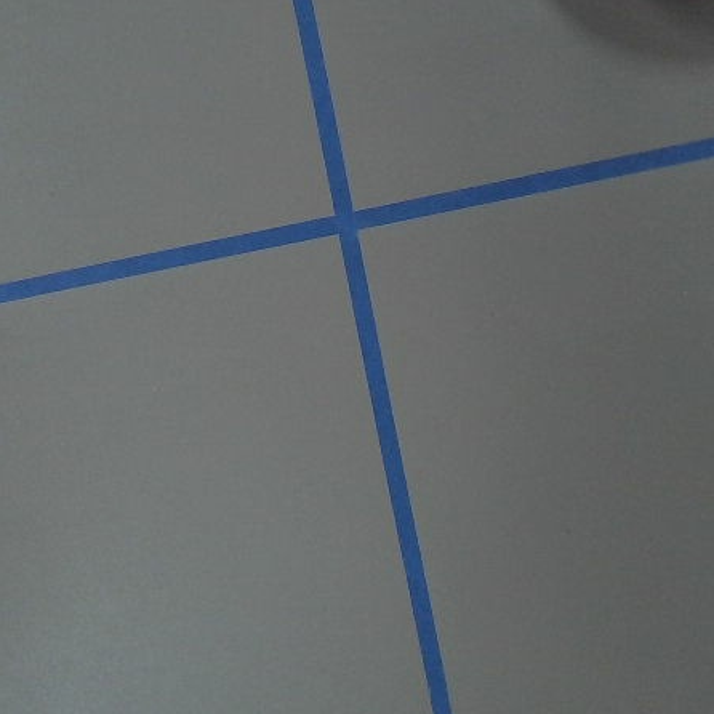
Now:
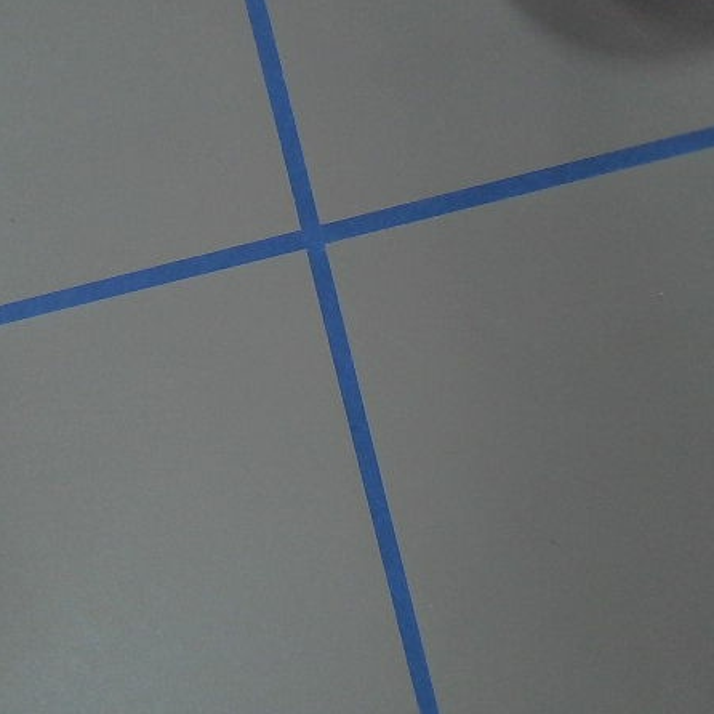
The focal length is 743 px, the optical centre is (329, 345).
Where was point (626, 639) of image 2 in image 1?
[638, 633]
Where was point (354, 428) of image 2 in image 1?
[378, 412]
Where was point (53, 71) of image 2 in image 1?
[98, 49]
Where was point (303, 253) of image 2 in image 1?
[335, 238]
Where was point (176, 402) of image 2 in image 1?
[204, 380]
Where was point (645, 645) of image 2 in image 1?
[656, 640]
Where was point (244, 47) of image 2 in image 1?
[286, 34]
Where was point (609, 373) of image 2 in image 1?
[631, 369]
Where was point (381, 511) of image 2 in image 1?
[402, 496]
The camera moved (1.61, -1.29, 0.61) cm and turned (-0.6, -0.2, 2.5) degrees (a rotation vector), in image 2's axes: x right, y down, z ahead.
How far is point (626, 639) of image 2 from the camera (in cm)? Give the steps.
Same point in image 1: (638, 633)
Lens distortion: small
With the camera's turn undone = (638, 633) rotated by (0.6, 0.2, -2.5) degrees = (652, 611)
Shift in y = 611 - 639 = -28 px
Pixels from centre = 611 - 345 = 266 px
Depth = (focal length * move down - pixels from centre * move ahead) / shift = (743 * (-1.29) - 266 * 0.61) / (-28) = (-958.47 - 162.26) / (-28) = -1120.73 / (-28) = 40.0 cm
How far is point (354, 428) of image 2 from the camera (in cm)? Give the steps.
Same point in image 1: (378, 412)
Lens distortion: small
With the camera's turn undone = (378, 412) rotated by (0.6, 0.2, -2.5) degrees = (383, 402)
Shift in x = 383 - 354 = 29 px
Pixels from centre = 383 - 329 = 54 px
Depth = (focal length * move right - pixels from centre * move ahead) / shift = (743 * 1.61 - 54 * 0.61) / 29 = (1196.23 - 32.94) / 29 = 1163.29 / 29 = 40.1 cm
